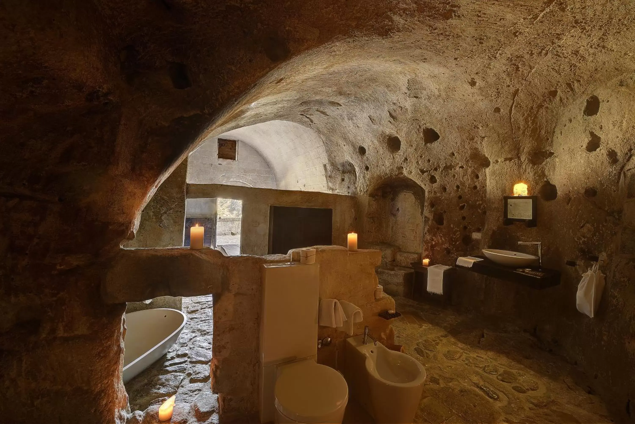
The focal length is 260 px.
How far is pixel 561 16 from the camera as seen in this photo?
2.70m

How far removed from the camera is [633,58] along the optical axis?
9.76 feet

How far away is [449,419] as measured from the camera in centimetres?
283

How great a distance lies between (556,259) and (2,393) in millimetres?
6827

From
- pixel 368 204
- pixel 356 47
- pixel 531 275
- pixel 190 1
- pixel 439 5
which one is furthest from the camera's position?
pixel 368 204

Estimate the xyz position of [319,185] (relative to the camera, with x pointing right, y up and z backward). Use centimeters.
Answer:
(9, 92, -921)

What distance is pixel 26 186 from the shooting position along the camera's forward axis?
2.05 m

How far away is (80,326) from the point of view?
2242 mm

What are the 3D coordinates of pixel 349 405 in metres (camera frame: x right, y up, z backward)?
(0.36, -2.20, -2.97)

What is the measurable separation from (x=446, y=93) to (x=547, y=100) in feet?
4.73

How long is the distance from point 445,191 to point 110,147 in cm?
591

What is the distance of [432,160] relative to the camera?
5926mm

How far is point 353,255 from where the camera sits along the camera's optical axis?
3.29 m

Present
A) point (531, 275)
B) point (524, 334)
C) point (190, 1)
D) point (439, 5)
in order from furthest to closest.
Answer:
point (524, 334)
point (531, 275)
point (439, 5)
point (190, 1)

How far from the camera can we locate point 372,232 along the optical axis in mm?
7477

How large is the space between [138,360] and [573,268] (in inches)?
248

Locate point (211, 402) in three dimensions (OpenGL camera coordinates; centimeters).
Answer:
(-118, -210, -290)

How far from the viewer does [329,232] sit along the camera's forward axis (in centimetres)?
739

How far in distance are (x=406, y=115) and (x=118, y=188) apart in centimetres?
524

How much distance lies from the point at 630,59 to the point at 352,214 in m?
5.53

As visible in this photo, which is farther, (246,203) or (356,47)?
(246,203)

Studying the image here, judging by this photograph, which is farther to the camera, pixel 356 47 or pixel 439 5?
pixel 356 47

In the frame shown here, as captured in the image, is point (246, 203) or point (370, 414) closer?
point (370, 414)
